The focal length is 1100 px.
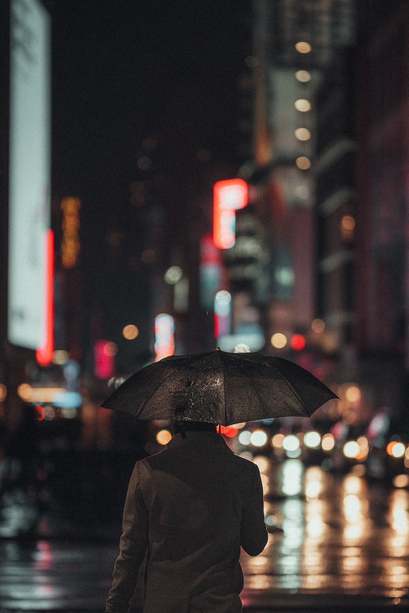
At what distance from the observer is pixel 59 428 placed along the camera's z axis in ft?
128

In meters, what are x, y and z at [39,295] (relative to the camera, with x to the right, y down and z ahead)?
(-8.57, -0.57, 57.43)

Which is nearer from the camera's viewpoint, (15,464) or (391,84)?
(15,464)

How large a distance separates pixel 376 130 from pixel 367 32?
7864 mm

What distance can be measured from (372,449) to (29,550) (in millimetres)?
15778

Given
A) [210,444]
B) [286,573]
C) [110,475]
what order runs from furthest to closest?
[110,475] > [286,573] > [210,444]

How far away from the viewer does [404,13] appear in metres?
64.7

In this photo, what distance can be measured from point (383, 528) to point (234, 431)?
4270 cm

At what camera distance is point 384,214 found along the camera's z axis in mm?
69341

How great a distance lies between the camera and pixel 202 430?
4.58 m

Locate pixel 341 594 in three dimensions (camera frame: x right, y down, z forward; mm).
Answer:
(1378, 2888, 11002)

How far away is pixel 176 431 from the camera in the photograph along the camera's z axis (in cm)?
462

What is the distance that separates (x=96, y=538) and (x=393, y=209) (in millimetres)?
54031

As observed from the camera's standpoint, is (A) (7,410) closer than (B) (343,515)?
No

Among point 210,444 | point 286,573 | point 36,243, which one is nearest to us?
point 210,444

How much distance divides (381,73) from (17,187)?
2765cm

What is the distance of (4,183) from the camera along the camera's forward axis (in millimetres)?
56112

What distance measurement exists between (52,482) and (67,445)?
3.85 ft

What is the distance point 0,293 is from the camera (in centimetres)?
5805

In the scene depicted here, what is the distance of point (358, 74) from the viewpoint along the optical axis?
261 ft

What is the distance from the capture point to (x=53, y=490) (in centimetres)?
2118

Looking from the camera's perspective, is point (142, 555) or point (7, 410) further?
point (7, 410)

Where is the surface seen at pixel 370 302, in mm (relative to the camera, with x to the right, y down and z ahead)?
(11406, -264, 75929)
